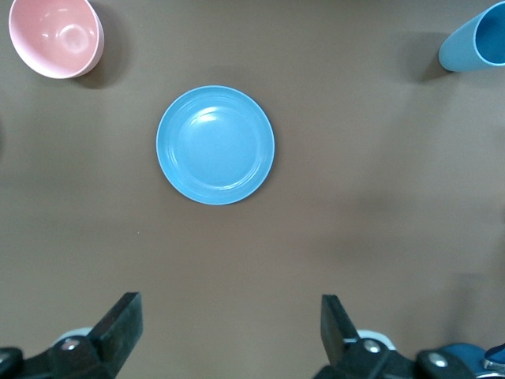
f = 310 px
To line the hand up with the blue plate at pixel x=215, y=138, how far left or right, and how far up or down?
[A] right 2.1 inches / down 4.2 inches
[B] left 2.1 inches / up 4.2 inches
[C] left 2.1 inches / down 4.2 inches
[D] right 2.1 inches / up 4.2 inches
B

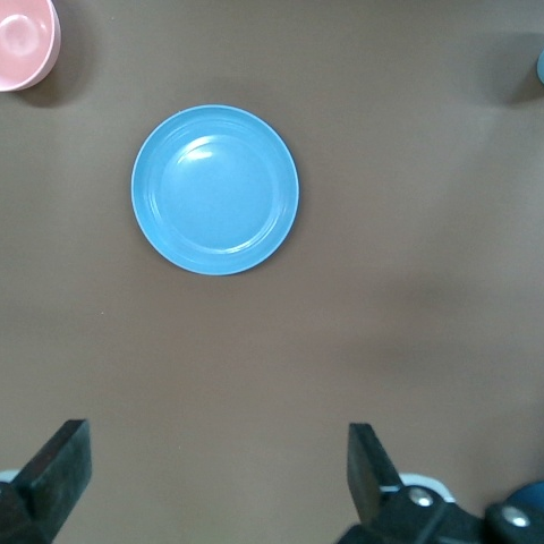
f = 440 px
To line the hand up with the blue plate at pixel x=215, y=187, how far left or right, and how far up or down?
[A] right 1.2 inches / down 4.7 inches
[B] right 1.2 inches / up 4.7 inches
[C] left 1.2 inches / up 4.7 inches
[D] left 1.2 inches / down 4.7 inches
C

